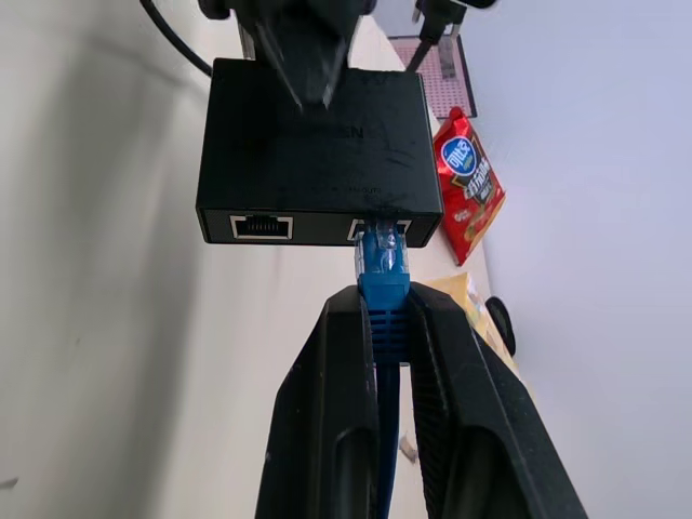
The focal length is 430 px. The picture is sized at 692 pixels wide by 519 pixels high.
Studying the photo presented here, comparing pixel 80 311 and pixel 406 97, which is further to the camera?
pixel 80 311

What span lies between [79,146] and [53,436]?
0.405ft

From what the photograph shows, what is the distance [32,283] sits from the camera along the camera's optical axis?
6.23 inches

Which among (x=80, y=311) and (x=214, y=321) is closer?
(x=80, y=311)

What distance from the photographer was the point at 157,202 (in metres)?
0.22

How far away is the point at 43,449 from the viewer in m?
0.15

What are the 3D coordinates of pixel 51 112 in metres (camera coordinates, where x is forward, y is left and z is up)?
(0.186, 0.127, 0.065)

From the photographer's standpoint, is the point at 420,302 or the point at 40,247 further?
the point at 40,247

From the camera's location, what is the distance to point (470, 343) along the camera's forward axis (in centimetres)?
7.1

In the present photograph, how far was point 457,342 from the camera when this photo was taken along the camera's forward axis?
0.233ft

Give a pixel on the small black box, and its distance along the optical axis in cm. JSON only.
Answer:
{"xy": [319, 151], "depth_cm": 11.4}

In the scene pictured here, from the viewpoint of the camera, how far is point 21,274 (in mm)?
156

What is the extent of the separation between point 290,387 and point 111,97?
0.693ft

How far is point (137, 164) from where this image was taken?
0.711ft

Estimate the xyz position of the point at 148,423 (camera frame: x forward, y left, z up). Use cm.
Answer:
(18.0, 8.1, -7.0)

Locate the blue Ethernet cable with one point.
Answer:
(384,283)

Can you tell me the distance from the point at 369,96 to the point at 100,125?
0.15 meters

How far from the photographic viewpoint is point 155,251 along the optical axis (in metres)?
0.21

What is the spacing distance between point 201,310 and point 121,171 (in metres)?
0.08
